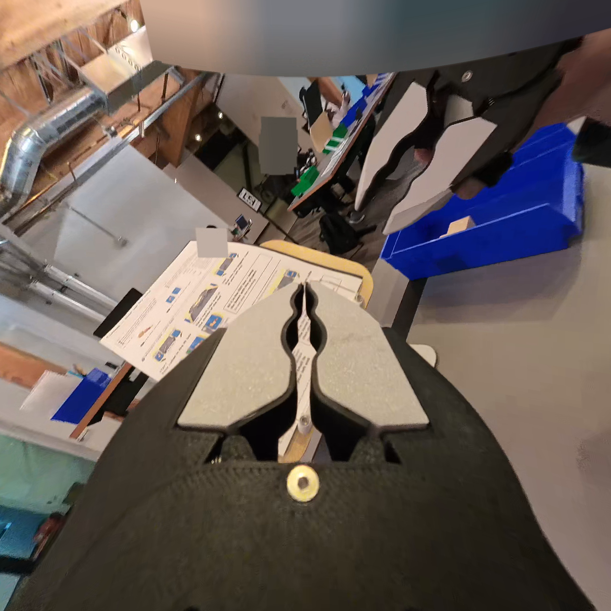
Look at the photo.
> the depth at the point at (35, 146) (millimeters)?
2258 millimeters
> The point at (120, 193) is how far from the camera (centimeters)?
387.9 centimeters
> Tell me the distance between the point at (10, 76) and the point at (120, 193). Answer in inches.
57.8 inches
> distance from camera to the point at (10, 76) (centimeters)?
253.1 centimeters
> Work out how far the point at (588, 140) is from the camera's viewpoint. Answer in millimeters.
206 millimeters
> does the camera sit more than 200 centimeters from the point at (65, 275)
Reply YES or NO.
YES
